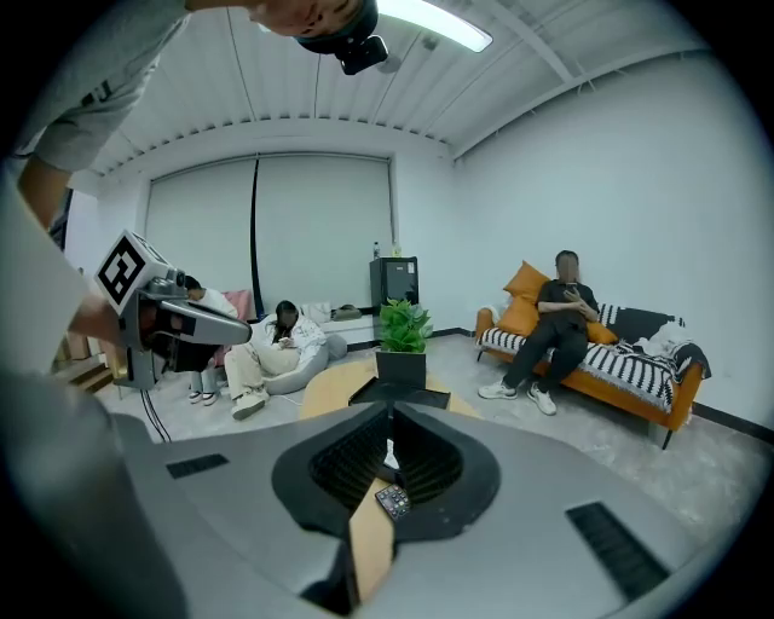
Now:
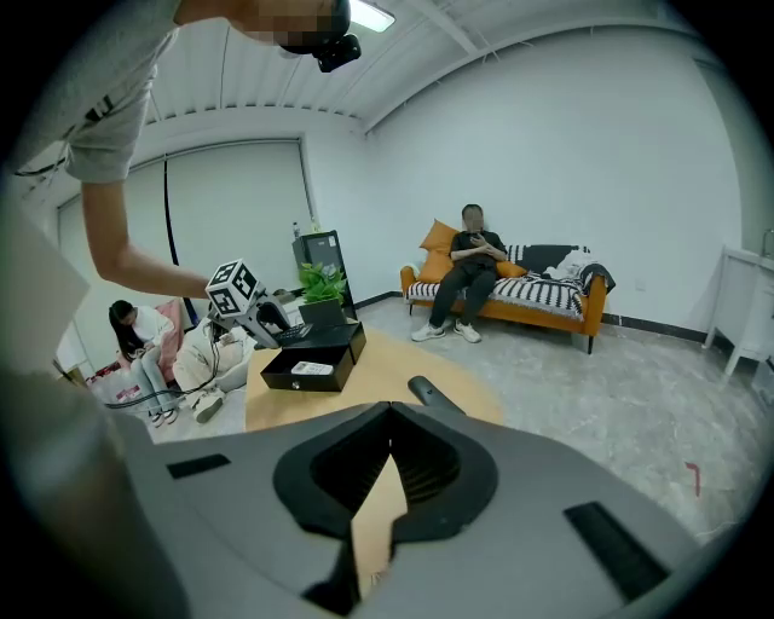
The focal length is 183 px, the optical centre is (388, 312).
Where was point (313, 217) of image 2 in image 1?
[395, 239]
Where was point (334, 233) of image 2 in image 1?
[414, 260]
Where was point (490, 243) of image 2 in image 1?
[584, 299]
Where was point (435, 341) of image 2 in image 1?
[505, 403]
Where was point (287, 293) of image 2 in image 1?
[354, 309]
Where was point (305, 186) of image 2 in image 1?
[390, 207]
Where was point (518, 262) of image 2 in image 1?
[609, 326]
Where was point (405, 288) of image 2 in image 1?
[480, 332]
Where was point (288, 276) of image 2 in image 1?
[360, 293]
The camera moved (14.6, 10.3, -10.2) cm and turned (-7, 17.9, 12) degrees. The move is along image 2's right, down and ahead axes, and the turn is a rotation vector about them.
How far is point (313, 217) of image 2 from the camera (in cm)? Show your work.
Same point in image 1: (395, 239)
Lens distortion: too large to triangulate
Depth ≈ 216.9 cm
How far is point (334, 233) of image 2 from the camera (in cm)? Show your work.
Same point in image 1: (414, 260)
Lens distortion: small
Corrected for the turn = (414, 260) rotated by (7, -17.9, -12) degrees = (342, 235)
Parallax in x = 342 − 334 = 8 px, too small to triangulate
Depth ≈ 179.0 cm
